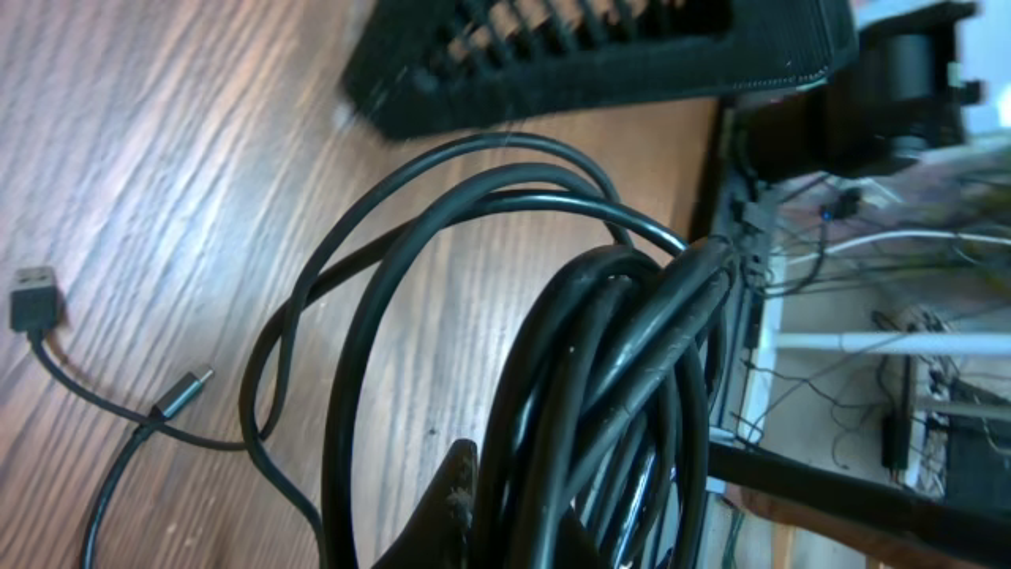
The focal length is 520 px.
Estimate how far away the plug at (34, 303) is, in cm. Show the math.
True size ~ 2.9 cm
Edges: (34, 267), (34, 331)
Size in pixels = 331 - 267 = 64 px
Depth = focal length * true size / size in pixels = 520 * 2.9 / 64 = 23.6 cm
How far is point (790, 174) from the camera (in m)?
0.37
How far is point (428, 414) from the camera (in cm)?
31.0
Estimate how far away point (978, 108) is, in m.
0.27
